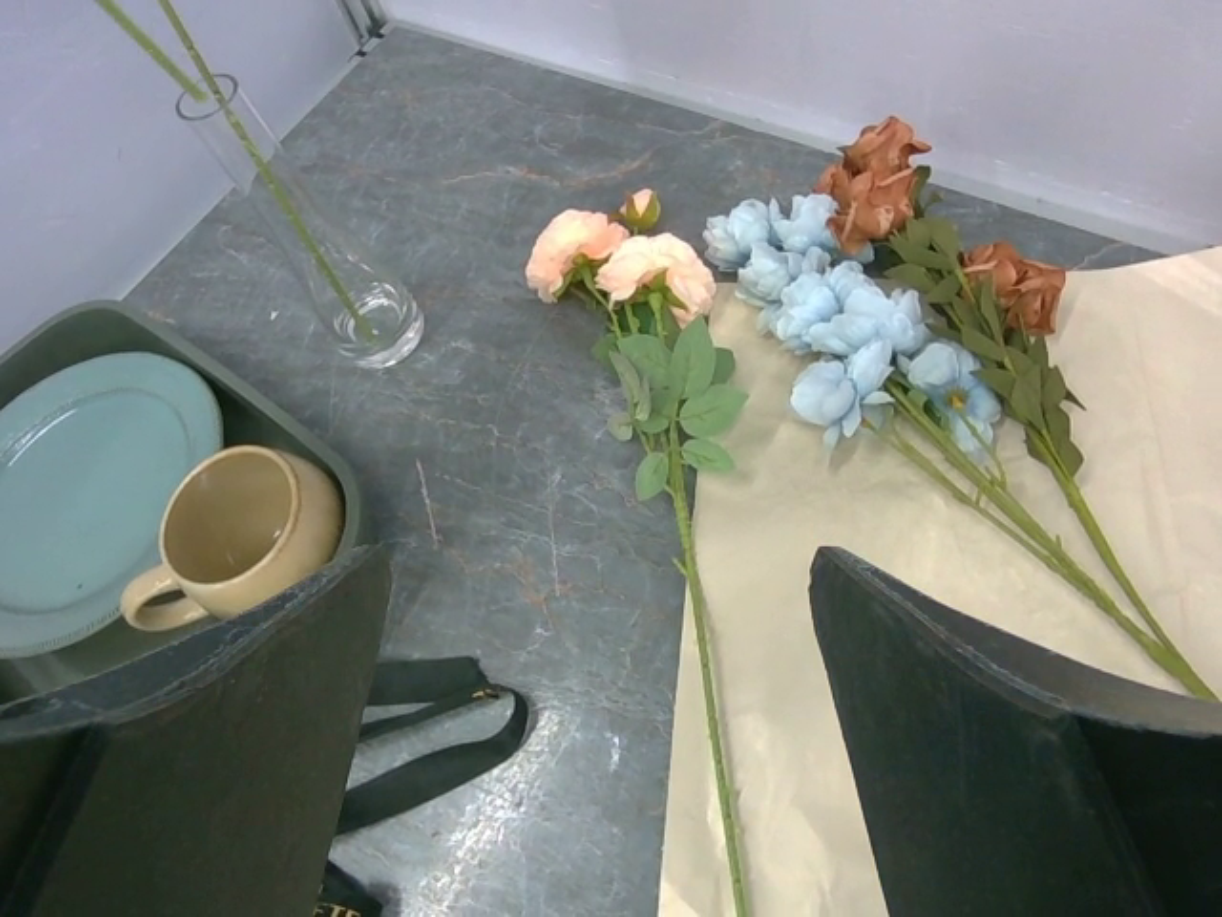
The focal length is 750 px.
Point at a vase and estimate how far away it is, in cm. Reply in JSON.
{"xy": [363, 304], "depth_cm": 54.0}
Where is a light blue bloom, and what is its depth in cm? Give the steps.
Pixel: (732, 234)
Endpoints: (705, 252), (768, 221)
Size in the image = sqrt((768 - 705)**2 + (252 - 221)**2) = 70 px
Physical size ~ 4.7 cm
Distance from the camera = focal length * physical size / size in the image = 750 * 4.7 / 70 = 50.4 cm
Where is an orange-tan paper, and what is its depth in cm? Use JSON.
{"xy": [1138, 342], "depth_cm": 45.4}
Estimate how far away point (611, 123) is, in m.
0.63
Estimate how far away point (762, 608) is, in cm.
42.7
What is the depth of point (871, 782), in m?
0.12
